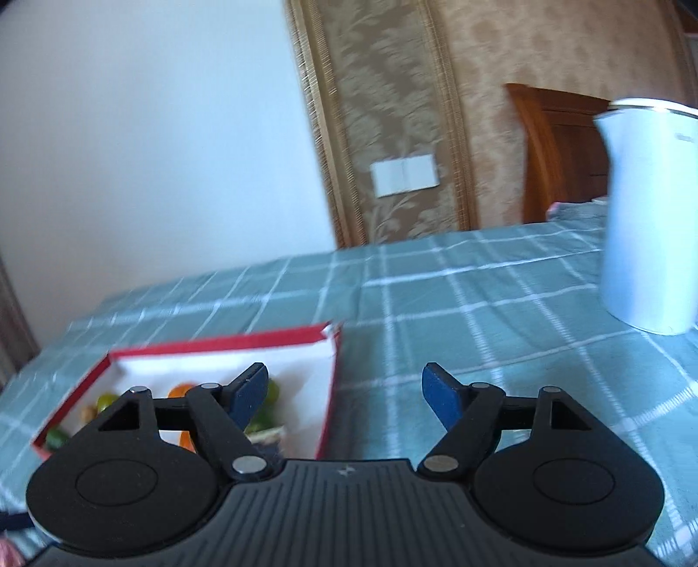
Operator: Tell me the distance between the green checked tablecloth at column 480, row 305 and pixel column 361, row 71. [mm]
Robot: 671
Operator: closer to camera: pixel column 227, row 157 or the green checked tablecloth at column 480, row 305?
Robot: green checked tablecloth at column 480, row 305
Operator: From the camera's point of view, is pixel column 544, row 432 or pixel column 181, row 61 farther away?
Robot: pixel column 181, row 61
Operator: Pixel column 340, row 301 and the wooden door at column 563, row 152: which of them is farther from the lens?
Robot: wooden door at column 563, row 152
